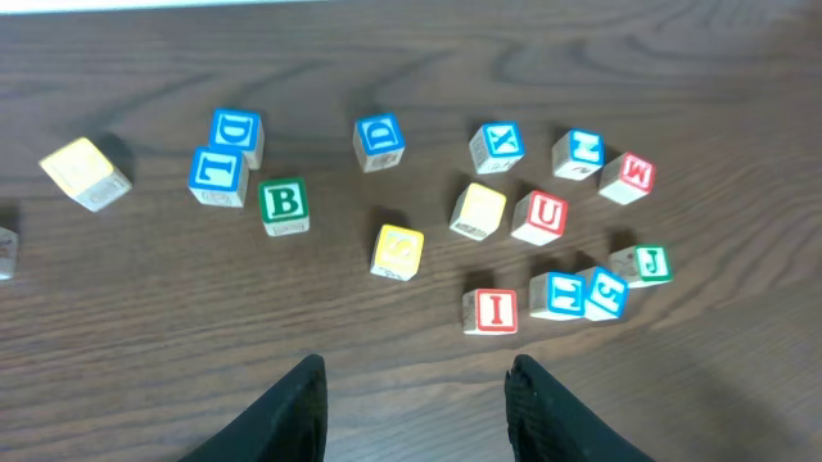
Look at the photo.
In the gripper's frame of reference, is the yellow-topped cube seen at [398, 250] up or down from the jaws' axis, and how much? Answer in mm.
64 millimetres down
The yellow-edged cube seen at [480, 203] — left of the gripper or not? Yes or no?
no
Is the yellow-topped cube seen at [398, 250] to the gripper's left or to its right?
left
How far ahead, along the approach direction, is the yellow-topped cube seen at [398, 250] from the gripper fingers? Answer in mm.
around 177 millimetres
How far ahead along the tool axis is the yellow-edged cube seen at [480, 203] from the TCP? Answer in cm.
around 21.4 centimetres
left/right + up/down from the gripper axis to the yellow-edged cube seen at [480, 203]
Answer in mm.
49 millimetres right; 44 millimetres down
